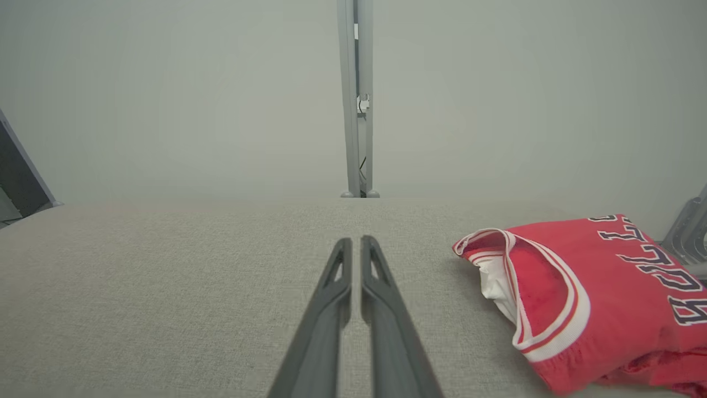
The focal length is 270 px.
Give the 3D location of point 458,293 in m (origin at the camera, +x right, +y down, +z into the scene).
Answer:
(0.111, 0.097, 0.283)

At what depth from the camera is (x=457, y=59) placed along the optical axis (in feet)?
2.07

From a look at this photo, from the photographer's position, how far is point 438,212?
1.455 ft

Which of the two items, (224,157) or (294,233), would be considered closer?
(294,233)

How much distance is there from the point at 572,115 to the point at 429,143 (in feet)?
1.14

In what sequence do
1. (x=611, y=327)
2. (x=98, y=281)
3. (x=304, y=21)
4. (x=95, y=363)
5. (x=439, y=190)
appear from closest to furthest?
(x=611, y=327)
(x=95, y=363)
(x=98, y=281)
(x=304, y=21)
(x=439, y=190)

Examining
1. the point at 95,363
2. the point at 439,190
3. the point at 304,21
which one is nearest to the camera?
the point at 95,363

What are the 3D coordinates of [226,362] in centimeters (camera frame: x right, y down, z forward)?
(-10.7, 13.9, 23.1)

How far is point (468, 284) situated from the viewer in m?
0.29

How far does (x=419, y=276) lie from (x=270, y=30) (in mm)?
639

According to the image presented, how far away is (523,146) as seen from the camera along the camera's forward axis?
2.301 ft

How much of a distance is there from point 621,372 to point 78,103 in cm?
115.0

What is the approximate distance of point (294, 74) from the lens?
67.0cm

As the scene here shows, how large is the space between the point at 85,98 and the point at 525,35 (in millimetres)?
1119

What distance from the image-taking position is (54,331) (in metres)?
0.26

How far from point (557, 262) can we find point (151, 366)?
369 millimetres

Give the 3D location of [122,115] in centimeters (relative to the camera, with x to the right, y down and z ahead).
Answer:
(-62.7, -23.2, 72.6)

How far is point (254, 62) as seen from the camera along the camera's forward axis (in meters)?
0.66

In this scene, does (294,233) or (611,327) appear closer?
(611,327)

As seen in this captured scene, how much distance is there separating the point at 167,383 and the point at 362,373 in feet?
0.53

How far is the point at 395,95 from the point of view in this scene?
685mm

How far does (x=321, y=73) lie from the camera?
0.67 meters

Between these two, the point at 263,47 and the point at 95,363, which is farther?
the point at 263,47
